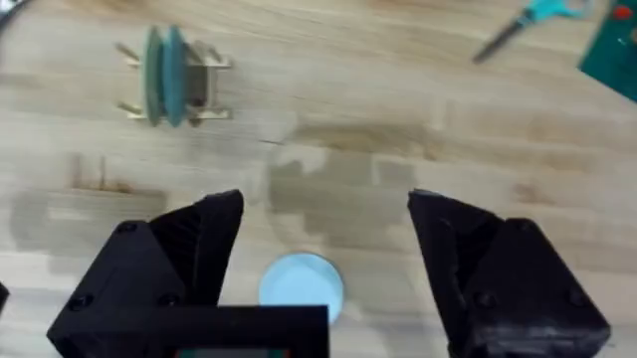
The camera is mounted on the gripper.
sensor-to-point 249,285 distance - 497 millimetres
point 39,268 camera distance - 478 millimetres
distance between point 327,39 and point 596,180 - 437 millimetres
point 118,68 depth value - 477 millimetres
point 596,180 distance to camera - 528 millimetres
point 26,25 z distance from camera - 467 millimetres
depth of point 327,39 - 496 millimetres
